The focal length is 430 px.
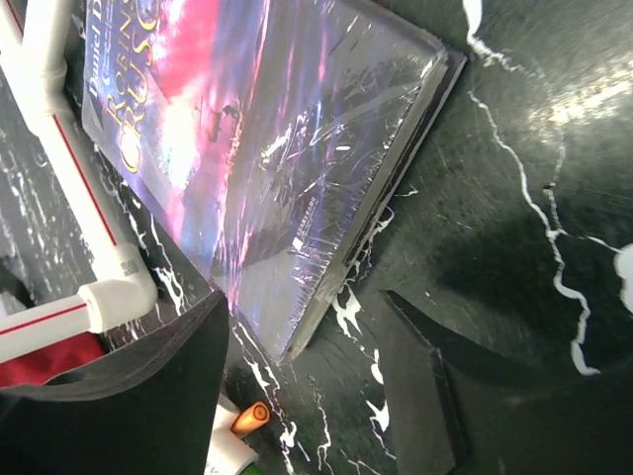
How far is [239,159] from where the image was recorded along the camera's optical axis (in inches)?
7.10

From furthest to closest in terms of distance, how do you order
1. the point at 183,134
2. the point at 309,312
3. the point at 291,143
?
the point at 183,134 > the point at 309,312 > the point at 291,143

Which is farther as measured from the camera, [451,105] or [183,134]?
[183,134]

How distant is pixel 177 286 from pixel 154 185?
8.5 cm

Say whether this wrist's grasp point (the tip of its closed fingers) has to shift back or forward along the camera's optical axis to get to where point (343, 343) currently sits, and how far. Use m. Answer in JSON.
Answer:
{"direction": "forward", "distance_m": 0.045}

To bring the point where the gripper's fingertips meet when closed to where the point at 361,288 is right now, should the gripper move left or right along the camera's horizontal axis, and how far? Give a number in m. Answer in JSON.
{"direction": "right", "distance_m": 0.023}

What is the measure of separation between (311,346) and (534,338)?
106 mm

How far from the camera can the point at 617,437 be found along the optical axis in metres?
0.037

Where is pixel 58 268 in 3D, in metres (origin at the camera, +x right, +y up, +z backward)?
(-0.293, -0.036, -0.478)

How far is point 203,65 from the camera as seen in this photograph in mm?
182

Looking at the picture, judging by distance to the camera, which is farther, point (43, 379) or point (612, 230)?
point (43, 379)

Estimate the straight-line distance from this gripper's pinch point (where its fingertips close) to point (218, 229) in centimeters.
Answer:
7.3

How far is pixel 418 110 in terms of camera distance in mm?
131

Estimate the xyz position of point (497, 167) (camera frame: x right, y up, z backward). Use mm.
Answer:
(55, 21, -130)

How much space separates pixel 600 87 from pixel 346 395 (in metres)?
0.156

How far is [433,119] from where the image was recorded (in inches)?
5.46

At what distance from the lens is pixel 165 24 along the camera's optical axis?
192 mm

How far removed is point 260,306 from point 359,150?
91 millimetres

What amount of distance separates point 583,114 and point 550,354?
7.1 cm

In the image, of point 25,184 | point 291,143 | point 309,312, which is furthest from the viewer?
point 25,184

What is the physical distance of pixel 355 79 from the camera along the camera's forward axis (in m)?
0.135

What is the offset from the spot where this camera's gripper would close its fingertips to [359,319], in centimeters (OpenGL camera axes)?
(2.3, -1.4, -3.4)

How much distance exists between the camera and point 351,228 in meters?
0.154

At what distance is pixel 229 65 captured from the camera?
0.560ft

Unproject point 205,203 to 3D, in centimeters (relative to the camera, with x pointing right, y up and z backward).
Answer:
(-5.4, 1.6, -20.5)

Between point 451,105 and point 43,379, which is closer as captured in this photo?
point 451,105

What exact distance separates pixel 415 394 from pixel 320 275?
82mm
